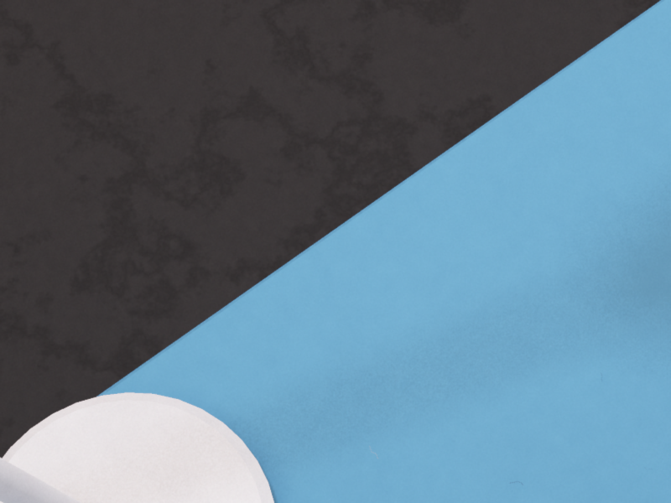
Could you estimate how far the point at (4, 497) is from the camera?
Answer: Approx. 0.439 m
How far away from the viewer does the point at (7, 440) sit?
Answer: Approx. 1.457 m
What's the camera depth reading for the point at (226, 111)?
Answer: Approx. 1.624 m
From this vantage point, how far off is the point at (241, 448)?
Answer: Approx. 0.566 m
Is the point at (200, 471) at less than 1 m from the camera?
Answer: Yes
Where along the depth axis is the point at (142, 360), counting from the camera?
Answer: Approx. 1.494 m
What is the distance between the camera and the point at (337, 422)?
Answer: Approx. 0.587 m
